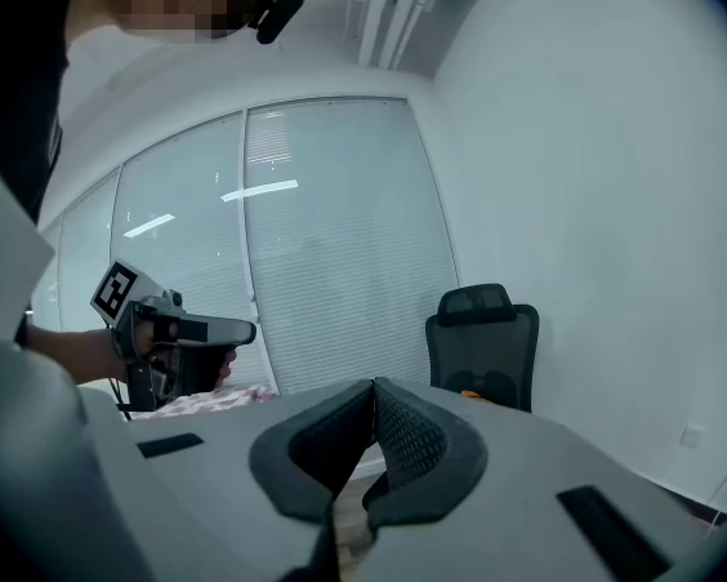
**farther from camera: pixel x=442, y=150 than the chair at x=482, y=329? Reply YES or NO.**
YES

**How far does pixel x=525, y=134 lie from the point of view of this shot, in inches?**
22.0 inches

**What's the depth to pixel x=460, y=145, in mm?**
958 millimetres

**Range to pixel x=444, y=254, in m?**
1.071 metres

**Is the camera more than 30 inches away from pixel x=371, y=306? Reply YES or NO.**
YES

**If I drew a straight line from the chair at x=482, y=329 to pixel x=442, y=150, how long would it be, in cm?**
115.1 centimetres

